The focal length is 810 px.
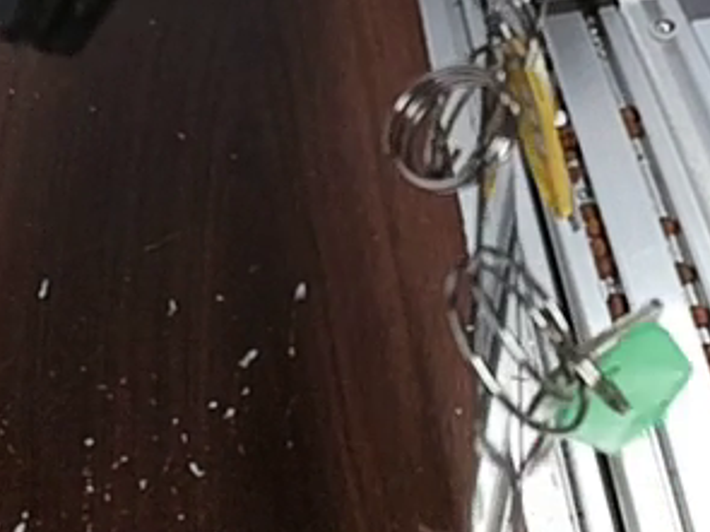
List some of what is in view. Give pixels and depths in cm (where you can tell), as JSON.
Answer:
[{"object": "green-headed key", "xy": [631, 383]}, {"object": "yellow key", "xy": [535, 138]}, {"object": "dark wooden table", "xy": [123, 297], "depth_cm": 32.7}]

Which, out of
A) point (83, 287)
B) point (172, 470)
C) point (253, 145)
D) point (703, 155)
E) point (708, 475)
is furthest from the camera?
point (253, 145)

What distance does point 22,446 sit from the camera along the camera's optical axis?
0.299 metres

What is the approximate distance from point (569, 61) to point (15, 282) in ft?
0.878

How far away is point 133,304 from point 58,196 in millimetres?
77

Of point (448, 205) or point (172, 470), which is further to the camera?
point (448, 205)

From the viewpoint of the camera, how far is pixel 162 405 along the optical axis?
0.299 m

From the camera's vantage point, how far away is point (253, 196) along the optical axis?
0.342 m

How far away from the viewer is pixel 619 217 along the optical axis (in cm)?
30.4

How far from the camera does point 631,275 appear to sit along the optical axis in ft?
0.953

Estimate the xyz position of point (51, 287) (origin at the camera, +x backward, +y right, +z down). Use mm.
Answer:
(-335, -131, 11)

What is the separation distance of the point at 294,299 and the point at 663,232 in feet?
0.478

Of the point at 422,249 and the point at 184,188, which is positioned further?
the point at 184,188

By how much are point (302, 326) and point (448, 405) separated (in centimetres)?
6.4

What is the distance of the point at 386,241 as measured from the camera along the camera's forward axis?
1.043ft

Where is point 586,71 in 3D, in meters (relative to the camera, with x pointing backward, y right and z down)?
(-0.344, 0.103, -0.087)

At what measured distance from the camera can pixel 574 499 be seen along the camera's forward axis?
10.09 inches

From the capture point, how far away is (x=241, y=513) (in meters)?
0.272
